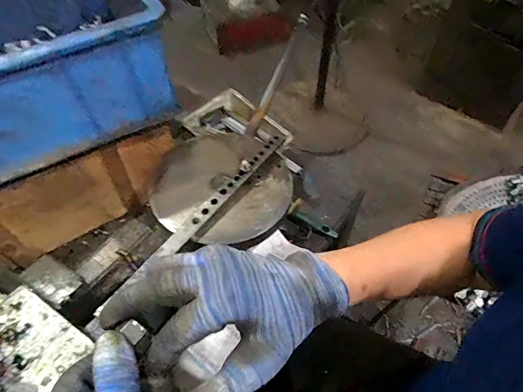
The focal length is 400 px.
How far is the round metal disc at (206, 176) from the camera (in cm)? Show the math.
Edge pixels: (151, 191), (293, 191)
Physical size ≈ 19.2 cm
Size in the image = 293 − 151 = 142 px
Depth = focal length × physical size / size in the image = 400 × 19.2 / 142 = 54.1 cm
